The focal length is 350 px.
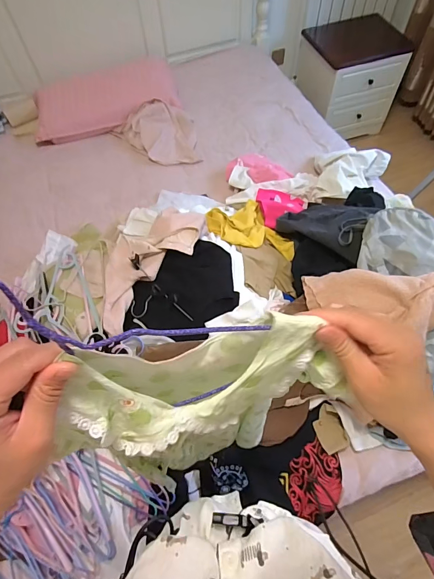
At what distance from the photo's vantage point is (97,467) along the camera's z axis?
829 millimetres

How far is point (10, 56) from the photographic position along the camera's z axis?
1550mm

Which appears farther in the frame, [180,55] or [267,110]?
[180,55]

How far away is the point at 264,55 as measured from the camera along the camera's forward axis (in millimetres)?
1852

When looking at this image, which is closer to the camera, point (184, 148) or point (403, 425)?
point (403, 425)

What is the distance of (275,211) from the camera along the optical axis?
4.105 ft

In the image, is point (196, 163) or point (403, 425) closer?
point (403, 425)

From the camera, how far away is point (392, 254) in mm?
869

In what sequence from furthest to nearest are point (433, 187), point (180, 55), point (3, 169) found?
point (433, 187), point (180, 55), point (3, 169)

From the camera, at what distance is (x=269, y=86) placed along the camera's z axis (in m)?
1.70

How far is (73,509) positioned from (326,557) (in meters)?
0.70

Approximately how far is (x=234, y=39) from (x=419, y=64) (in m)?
1.09

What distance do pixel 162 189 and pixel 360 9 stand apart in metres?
1.57

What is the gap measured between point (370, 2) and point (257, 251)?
1798 mm

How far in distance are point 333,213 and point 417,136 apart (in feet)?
5.07

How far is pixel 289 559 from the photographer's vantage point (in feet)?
1.11

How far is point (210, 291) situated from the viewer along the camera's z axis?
2.869 feet

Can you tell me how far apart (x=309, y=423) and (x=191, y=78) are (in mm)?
1604

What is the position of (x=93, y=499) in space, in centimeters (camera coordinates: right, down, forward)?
(-28.8, 49.0, 81.6)

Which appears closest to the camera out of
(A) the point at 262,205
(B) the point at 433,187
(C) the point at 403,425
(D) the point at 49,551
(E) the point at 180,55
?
(C) the point at 403,425

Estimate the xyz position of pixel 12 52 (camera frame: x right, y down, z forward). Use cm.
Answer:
(-89.9, -104.1, 153.9)

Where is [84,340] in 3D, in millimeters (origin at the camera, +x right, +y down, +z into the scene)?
(-329, 126, 870)

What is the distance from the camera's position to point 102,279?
98.6cm
